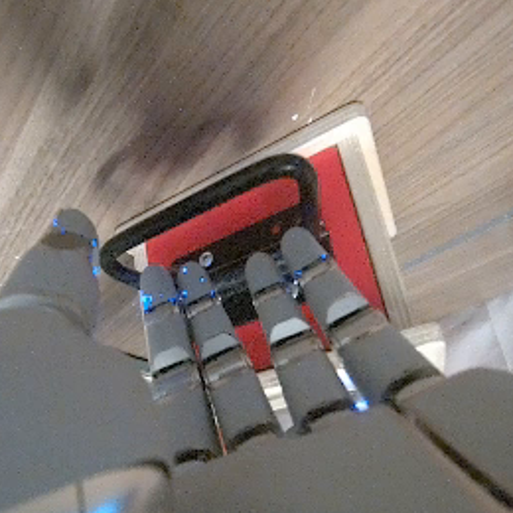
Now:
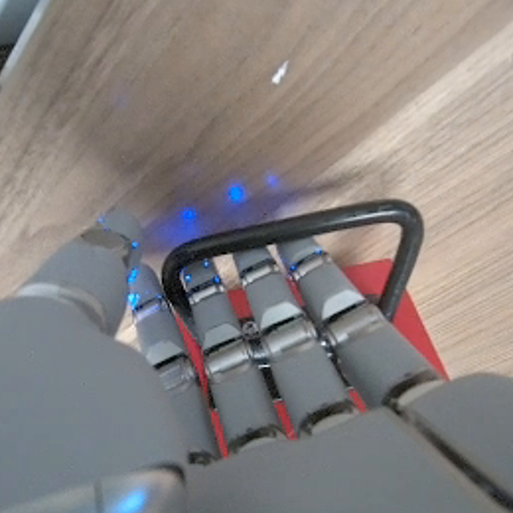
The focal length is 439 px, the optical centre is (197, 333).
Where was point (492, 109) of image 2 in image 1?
out of view
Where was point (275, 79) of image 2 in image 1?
out of view
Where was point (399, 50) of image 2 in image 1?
out of view
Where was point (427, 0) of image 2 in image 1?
out of view
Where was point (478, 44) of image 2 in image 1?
out of view
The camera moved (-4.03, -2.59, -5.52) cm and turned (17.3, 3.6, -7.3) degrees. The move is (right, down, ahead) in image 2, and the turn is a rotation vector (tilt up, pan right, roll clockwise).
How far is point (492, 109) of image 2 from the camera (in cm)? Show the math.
Same point in image 1: out of view, so can't triangulate
Depth ~ 16.3 cm
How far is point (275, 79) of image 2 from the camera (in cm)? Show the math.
Same point in image 1: out of view, so can't triangulate
Depth ~ 14.7 cm
